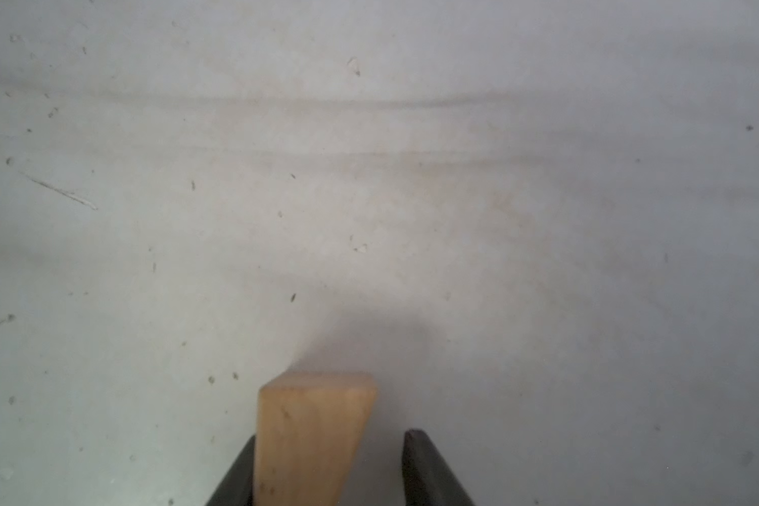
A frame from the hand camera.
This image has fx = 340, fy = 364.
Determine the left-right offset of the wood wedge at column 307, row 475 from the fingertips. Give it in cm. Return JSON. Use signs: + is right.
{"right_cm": -0.6}
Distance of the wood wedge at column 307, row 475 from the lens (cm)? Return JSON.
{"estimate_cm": 7.0}
